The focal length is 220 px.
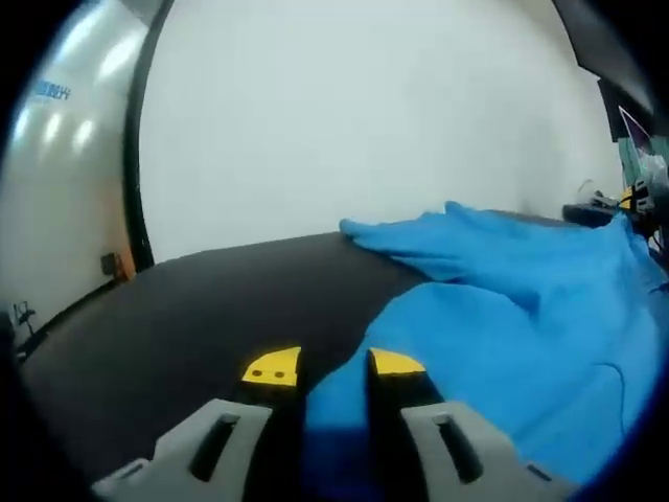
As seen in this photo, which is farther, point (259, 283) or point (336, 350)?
point (259, 283)

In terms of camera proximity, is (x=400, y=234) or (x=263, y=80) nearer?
(x=400, y=234)

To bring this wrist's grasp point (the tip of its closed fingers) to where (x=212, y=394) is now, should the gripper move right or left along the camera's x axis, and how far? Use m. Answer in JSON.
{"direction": "left", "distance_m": 0.070}

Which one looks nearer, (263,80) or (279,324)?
(279,324)

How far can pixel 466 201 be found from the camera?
0.651 meters

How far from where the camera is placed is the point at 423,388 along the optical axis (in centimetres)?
6.8

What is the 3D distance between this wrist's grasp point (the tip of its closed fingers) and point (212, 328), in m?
0.116

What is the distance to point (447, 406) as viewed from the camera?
0.054m

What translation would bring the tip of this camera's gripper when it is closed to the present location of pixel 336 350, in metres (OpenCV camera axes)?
(0.001, 0.011, 0.002)

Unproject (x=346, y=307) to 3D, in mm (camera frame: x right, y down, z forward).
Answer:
(7, 48, 181)

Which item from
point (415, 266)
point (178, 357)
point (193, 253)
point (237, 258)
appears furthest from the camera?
point (193, 253)

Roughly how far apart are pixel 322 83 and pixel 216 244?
55.6cm

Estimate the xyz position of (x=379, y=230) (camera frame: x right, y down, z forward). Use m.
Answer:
(0.076, -0.038, 0.402)

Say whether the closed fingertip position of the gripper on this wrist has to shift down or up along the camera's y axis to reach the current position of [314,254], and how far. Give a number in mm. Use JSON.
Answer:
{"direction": "up", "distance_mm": 44}

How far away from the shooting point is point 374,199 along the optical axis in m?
0.605

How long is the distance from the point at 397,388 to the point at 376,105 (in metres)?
0.673

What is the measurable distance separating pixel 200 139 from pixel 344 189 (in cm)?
45.3

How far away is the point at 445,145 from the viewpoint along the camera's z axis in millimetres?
595

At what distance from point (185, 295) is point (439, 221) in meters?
0.502

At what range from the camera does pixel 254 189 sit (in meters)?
0.551

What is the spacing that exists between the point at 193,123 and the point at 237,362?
26.39 inches

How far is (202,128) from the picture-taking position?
0.477 metres

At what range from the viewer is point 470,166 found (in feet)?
2.048

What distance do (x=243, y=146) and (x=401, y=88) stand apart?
50.9cm

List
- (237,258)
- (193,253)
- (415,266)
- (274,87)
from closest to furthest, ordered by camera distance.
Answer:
(415,266) < (237,258) < (274,87) < (193,253)

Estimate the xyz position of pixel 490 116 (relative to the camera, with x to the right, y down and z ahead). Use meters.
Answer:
(0.590, -0.521, 0.585)

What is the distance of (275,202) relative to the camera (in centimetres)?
56.8
